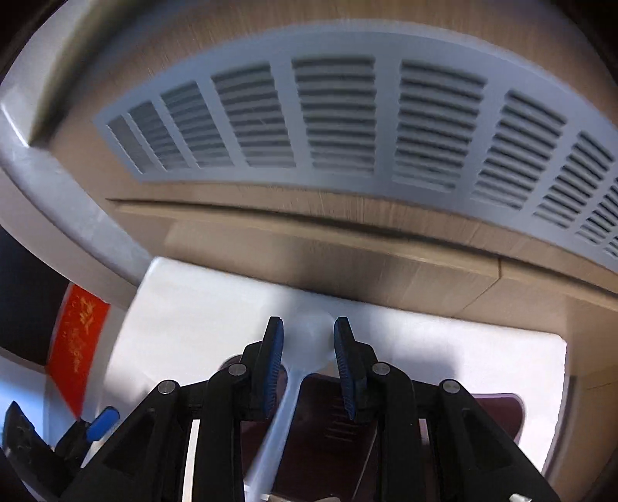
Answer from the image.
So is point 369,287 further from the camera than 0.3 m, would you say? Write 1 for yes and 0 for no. 0
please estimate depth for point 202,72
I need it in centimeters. 7.0 cm.
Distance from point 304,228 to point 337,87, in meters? 0.113 m.
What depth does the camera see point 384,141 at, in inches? 3.2 in.
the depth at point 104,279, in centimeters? 29.2 cm.
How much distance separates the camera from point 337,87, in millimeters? 68 mm.
